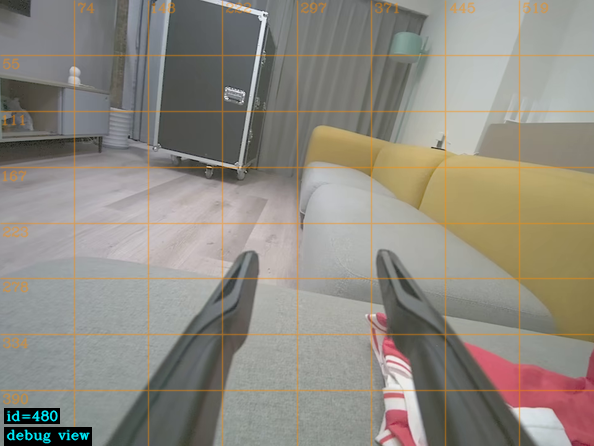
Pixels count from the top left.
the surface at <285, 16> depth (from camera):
10.7 ft
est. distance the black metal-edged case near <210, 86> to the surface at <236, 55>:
1.0 ft
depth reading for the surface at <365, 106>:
11.5 ft
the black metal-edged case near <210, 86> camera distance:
7.9 ft
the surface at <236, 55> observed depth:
7.7 ft
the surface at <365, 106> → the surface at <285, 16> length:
4.2 ft
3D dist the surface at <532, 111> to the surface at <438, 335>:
7.1 ft
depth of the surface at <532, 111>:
5.4 ft
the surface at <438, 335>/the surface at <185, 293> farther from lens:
The surface at <185, 293>
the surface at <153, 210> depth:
5.3 ft
